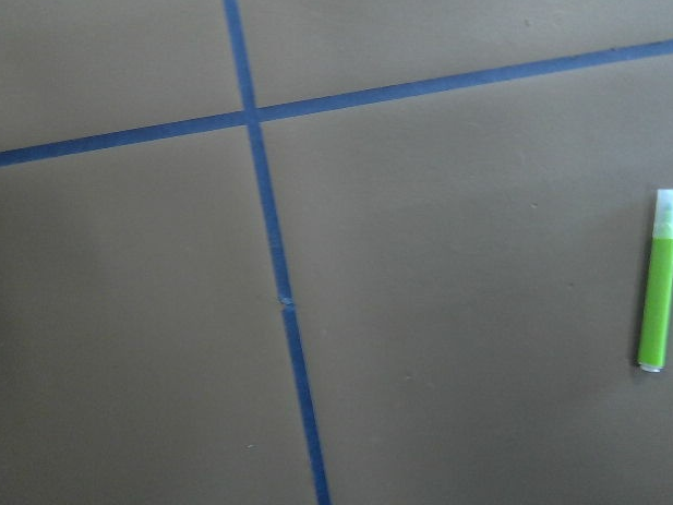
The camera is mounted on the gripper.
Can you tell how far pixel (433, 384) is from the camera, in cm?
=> Approximately 37 cm.
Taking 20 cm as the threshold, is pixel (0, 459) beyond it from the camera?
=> Yep.
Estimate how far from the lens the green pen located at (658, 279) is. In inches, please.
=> Approximately 15 in.
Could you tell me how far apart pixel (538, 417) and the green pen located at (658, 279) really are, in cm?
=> Approximately 14 cm.
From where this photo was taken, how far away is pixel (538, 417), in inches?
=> Approximately 15 in.
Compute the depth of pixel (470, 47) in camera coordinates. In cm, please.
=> Approximately 36 cm.
